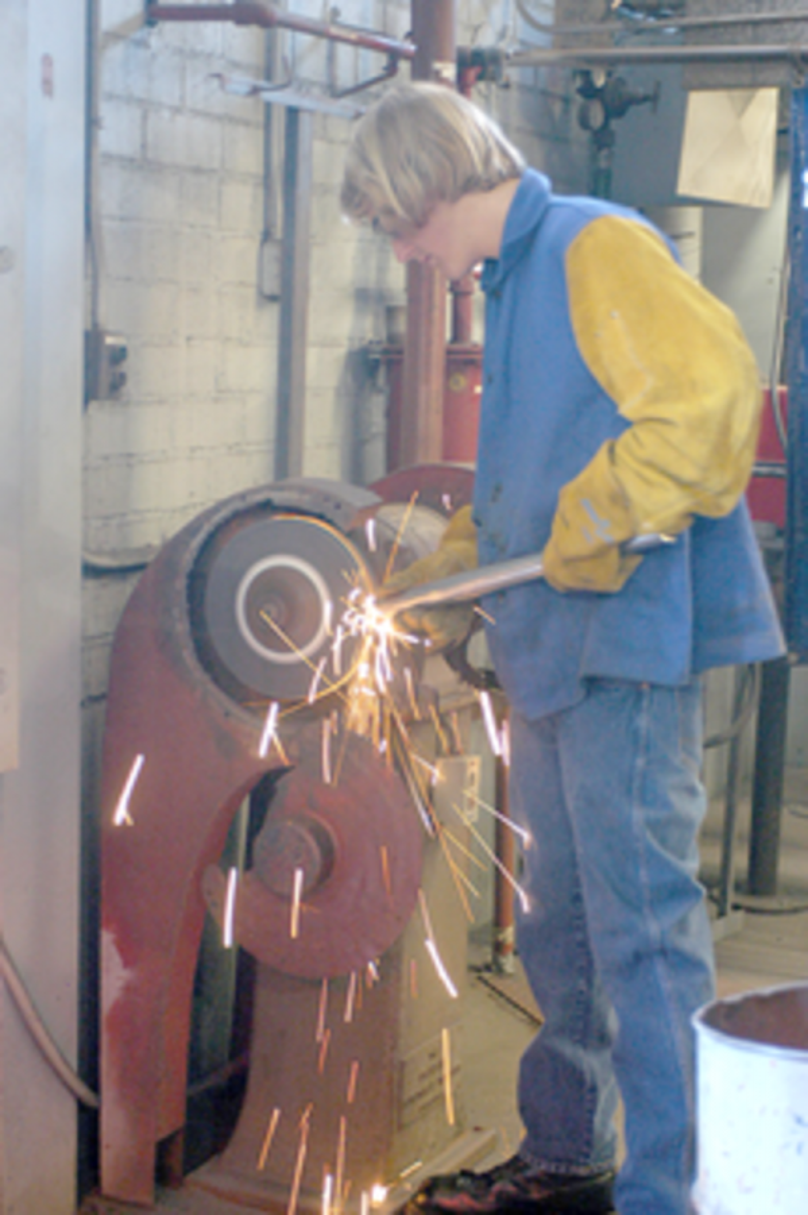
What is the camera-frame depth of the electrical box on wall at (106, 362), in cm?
243.6
